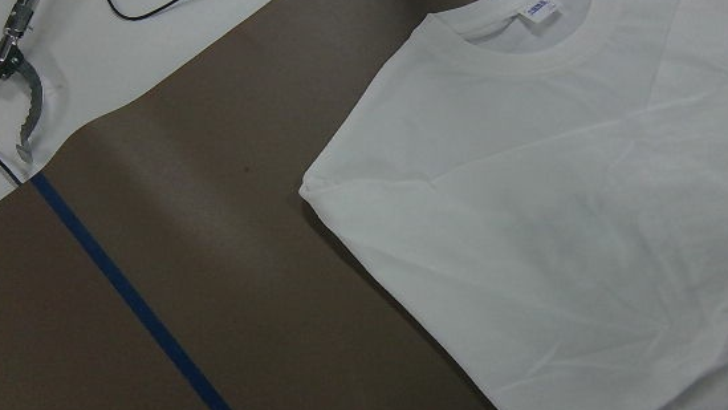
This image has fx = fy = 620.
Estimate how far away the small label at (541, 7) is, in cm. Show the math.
Actual size ≈ 2.9 cm
Opposite edges: (526, 18), (553, 0)
Size in pixels = √((553 - 526)² + (18 - 0)²) = 32 px
Distance from the camera = focal length × actual size / size in pixels = 620 × 2.9 / 32 = 56.2 cm
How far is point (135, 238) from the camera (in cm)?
45.2
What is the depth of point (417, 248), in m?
0.437
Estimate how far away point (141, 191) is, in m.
0.467
